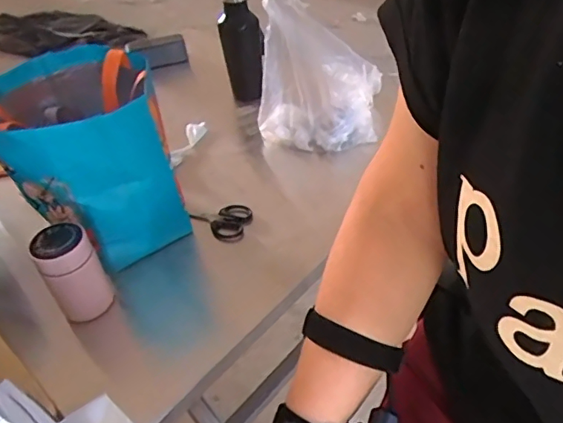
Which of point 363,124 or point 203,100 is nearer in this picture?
point 363,124

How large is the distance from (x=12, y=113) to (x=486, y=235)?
0.692 meters

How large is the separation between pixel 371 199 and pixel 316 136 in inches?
21.51

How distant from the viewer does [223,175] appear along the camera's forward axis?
90.3cm

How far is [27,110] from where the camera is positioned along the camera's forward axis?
2.468 ft

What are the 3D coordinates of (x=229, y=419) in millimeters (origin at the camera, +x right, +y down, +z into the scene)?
(-78, 321, 829)

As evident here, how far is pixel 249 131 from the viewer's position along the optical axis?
3.271 ft

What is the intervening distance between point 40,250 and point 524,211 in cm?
55.6

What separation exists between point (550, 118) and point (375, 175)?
173 millimetres

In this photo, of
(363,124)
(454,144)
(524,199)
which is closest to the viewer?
(524,199)

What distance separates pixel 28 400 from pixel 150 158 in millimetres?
315

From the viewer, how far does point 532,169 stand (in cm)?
23.5

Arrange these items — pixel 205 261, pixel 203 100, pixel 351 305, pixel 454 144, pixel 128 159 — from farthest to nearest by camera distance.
1. pixel 203 100
2. pixel 205 261
3. pixel 128 159
4. pixel 351 305
5. pixel 454 144

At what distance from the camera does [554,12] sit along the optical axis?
0.673 feet

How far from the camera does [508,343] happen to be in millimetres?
293

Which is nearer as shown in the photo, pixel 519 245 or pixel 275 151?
pixel 519 245

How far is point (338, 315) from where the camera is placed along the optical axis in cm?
39.0

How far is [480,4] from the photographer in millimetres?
233

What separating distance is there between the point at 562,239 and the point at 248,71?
3.041 ft

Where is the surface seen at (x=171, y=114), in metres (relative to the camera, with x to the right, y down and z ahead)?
(-0.249, -0.224, 1.172)

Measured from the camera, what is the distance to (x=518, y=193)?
24.6 cm

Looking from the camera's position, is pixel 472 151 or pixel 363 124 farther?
pixel 363 124

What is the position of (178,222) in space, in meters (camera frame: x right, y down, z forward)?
(-0.154, 0.015, 0.785)
